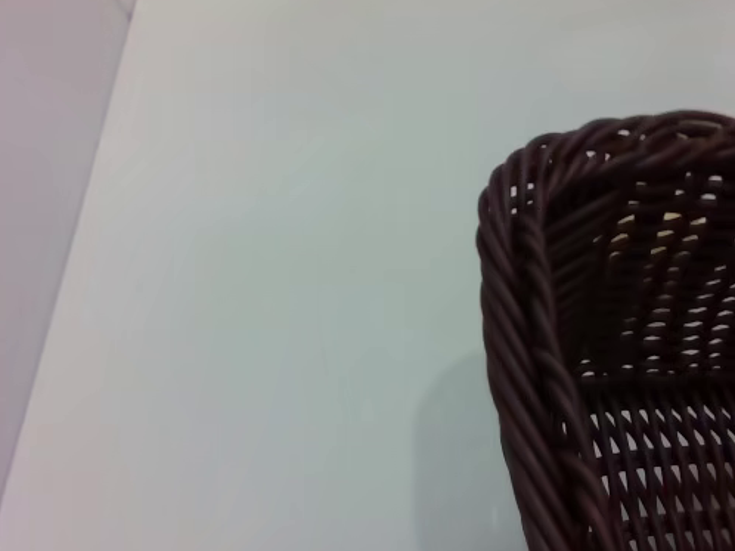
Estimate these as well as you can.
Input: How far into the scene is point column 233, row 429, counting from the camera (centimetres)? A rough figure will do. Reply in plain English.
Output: Point column 233, row 429 sits 43 cm from the camera.
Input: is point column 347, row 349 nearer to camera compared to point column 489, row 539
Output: no
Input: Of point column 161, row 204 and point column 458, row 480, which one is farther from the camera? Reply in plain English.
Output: Comparing point column 161, row 204 and point column 458, row 480, the more distant object is point column 161, row 204.
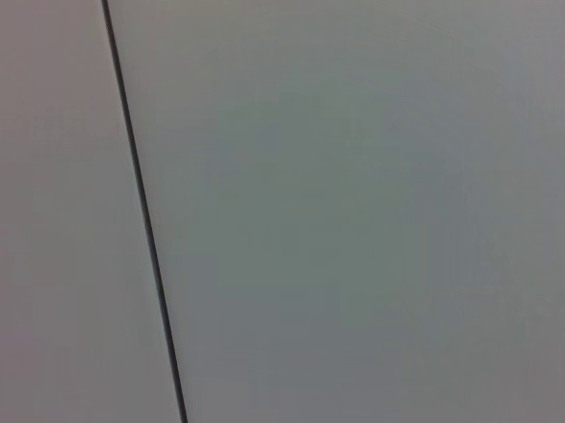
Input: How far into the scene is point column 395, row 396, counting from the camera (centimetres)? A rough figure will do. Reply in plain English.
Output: Point column 395, row 396 sits 36 cm from the camera.
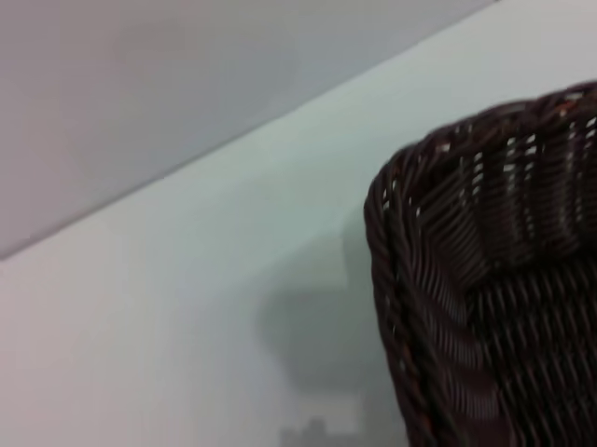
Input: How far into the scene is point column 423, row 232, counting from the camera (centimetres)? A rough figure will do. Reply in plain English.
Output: Point column 423, row 232 sits 24 cm from the camera.
